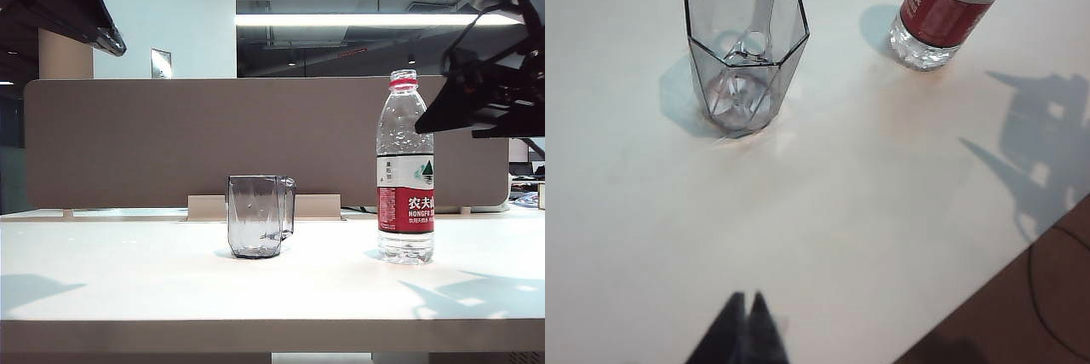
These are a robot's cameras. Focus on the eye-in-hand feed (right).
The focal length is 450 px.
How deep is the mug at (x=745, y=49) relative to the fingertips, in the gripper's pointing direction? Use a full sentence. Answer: The approach depth from the fingertips to the mug at (x=745, y=49) is about 29.8 centimeters.
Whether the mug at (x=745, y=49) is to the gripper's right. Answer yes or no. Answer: no
